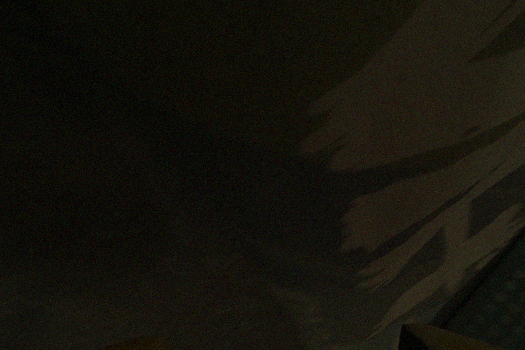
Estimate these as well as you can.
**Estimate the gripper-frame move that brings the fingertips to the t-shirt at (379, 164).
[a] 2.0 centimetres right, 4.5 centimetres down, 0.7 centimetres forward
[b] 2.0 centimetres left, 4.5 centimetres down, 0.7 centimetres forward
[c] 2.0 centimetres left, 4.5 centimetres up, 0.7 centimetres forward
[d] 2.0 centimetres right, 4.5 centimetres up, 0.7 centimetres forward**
d

